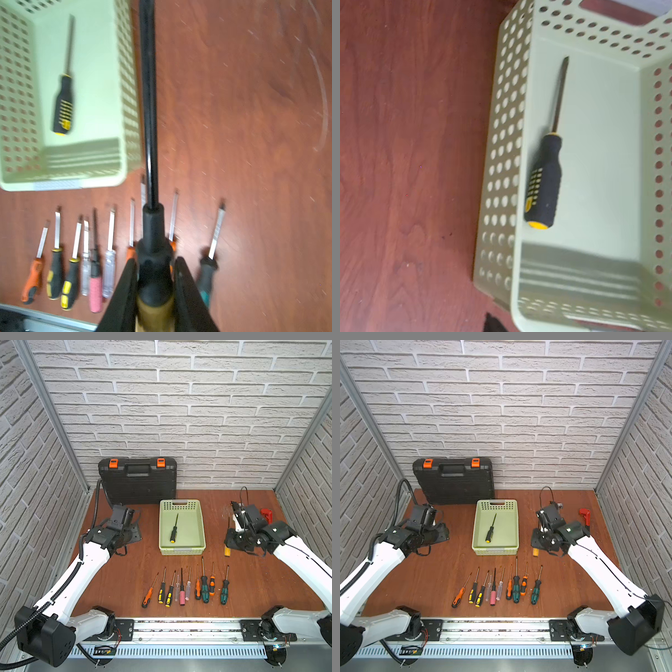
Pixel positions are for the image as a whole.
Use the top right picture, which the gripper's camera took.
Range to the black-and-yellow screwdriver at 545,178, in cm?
33.5 centimeters

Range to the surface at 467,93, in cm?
33.1 centimeters

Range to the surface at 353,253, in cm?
25.3 centimeters

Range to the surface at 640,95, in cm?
44.3 centimeters

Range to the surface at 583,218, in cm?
37.8 centimeters

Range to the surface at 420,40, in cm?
31.1 centimeters

